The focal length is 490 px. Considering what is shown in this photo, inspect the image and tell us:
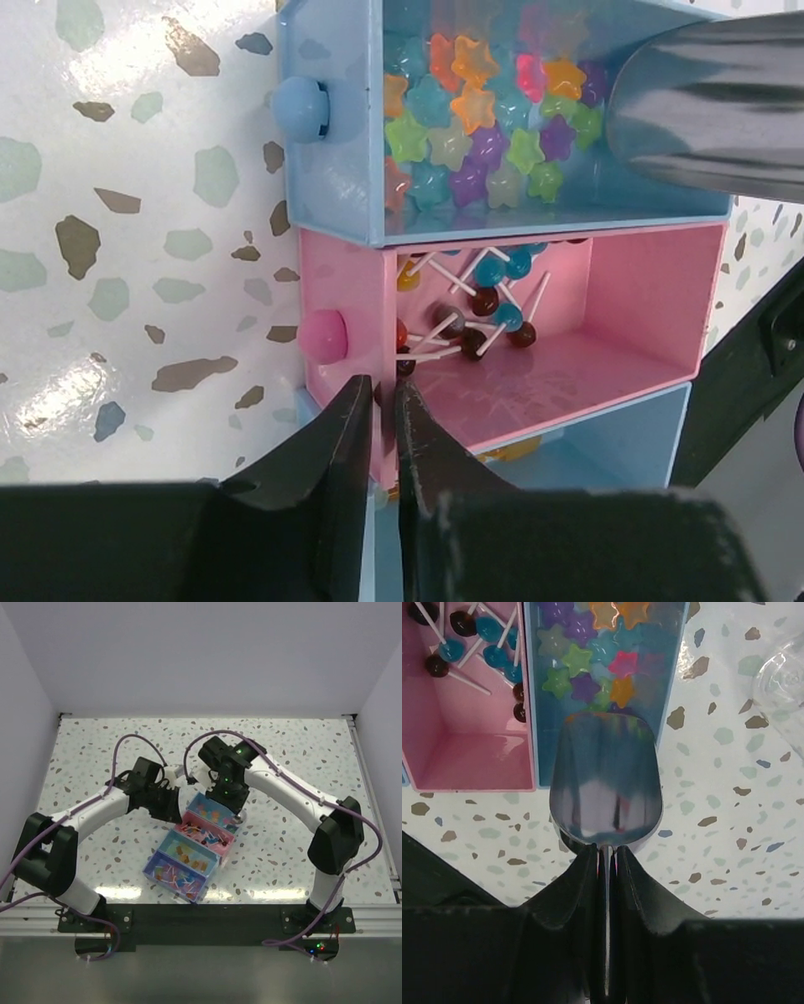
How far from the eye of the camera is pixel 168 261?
174 mm

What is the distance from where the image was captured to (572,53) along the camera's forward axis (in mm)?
212

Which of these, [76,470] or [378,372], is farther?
[76,470]

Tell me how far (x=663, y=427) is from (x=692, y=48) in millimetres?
168

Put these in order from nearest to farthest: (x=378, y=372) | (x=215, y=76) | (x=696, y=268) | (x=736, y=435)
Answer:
(x=378, y=372)
(x=215, y=76)
(x=696, y=268)
(x=736, y=435)

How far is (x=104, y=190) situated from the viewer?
158mm

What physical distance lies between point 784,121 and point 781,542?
557 millimetres

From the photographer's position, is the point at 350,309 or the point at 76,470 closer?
the point at 350,309

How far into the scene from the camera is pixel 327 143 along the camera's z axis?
14.4 centimetres

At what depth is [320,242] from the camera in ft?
0.559

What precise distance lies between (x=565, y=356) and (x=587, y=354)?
0.46 inches

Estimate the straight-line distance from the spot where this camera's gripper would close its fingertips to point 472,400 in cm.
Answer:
6.2

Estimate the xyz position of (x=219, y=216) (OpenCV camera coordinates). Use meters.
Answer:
(-0.069, -0.032, 0.177)

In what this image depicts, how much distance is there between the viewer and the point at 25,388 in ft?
0.536

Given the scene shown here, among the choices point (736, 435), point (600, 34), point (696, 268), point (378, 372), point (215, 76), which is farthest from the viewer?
point (736, 435)

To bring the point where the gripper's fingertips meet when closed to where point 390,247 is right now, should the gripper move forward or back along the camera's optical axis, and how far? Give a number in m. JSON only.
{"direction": "back", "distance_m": 0.018}

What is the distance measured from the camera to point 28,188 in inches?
5.86

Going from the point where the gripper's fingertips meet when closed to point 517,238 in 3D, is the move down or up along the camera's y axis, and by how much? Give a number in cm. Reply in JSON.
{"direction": "up", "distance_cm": 4.5}

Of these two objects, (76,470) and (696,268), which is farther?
(696,268)

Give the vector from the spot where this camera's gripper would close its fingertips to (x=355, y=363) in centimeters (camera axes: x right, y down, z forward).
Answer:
(-1.0, -0.6, 0.9)

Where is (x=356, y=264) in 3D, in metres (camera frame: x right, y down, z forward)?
(-0.016, -0.012, 0.144)

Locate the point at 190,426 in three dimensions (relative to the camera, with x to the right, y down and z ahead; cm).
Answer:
(-8.8, 4.8, 19.4)

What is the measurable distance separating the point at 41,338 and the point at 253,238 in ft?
0.252

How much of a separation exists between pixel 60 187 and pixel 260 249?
65 mm

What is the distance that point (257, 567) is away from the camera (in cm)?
4.2

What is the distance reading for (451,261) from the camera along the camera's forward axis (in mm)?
225

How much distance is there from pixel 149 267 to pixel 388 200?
9.1 cm
